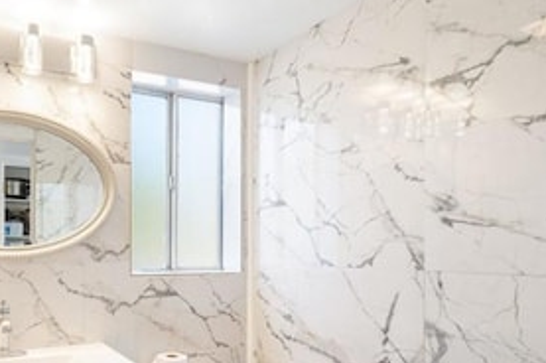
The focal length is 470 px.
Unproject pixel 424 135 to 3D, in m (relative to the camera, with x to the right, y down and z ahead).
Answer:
(0.44, -0.13, 1.65)

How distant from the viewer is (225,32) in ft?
6.87

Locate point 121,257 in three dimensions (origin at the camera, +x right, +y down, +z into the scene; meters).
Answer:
(-0.67, 0.33, 1.90)

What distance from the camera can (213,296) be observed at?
2153 mm

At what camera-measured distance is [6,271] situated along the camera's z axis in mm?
1608

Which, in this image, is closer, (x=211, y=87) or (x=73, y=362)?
(x=73, y=362)

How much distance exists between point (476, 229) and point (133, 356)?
1358 mm

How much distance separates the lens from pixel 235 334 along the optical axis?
2.19 m

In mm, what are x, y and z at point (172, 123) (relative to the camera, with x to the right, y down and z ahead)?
(-528, -280, 2341)

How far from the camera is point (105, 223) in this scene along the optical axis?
73.8 inches

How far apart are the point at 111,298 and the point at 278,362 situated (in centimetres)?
81

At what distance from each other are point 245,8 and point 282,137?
1.84 feet

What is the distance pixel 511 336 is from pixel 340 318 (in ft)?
1.94

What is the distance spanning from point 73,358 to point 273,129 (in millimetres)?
1337

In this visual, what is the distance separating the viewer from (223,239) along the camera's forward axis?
7.78ft

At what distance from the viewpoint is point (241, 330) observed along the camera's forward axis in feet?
7.26

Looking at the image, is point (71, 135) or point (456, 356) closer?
point (456, 356)

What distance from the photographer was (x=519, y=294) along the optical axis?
54.8 inches

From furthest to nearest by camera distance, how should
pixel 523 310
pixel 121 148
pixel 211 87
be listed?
pixel 211 87 → pixel 121 148 → pixel 523 310

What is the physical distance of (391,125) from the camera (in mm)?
1756

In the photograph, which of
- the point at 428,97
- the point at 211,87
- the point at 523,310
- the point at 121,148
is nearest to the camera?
the point at 523,310

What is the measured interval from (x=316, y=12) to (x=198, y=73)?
58 cm

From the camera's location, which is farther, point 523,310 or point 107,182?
point 107,182
